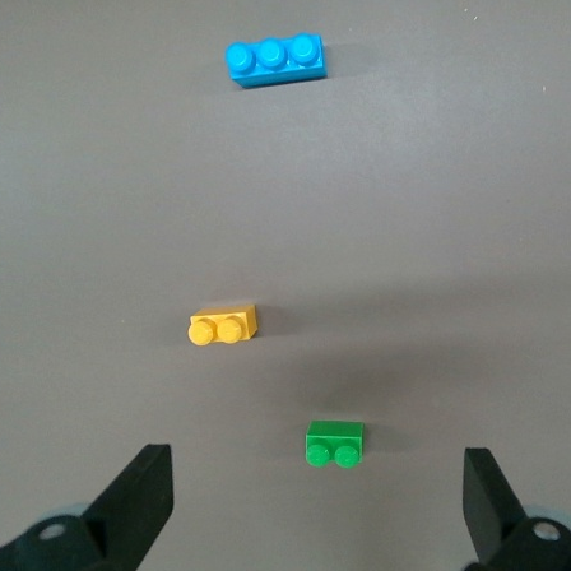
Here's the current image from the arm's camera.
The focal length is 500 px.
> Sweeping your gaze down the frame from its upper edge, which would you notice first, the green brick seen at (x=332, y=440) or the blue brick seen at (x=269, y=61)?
the blue brick
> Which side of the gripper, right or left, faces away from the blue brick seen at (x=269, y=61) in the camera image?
right
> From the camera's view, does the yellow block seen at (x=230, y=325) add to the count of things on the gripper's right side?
no
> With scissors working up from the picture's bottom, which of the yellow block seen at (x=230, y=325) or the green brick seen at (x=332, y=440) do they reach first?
the green brick
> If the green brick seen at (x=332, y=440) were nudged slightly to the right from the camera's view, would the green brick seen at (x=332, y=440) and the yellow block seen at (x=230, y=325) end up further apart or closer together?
further apart
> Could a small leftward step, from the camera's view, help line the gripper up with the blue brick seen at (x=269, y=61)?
yes
